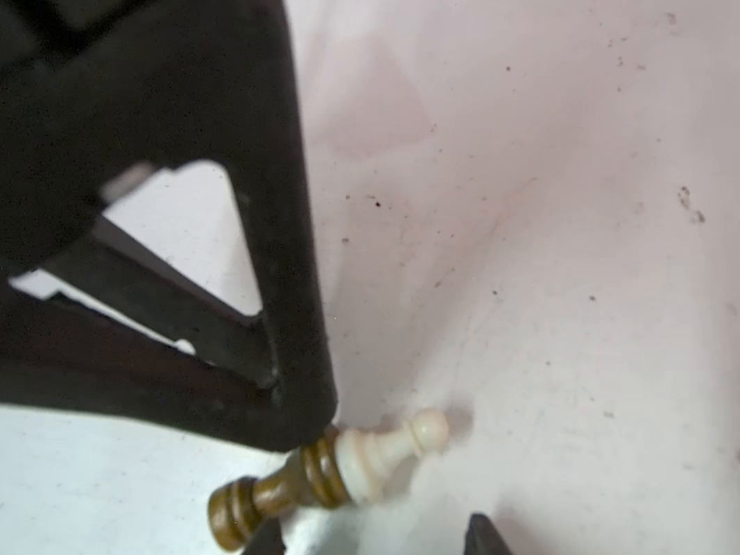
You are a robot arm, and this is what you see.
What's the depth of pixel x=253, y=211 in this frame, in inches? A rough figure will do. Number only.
3
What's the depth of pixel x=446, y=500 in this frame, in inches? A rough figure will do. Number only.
4
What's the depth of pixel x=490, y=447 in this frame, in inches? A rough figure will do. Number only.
4
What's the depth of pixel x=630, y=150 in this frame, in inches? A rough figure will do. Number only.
5
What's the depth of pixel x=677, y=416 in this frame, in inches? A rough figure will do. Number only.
4
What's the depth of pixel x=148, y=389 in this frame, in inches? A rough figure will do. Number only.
3
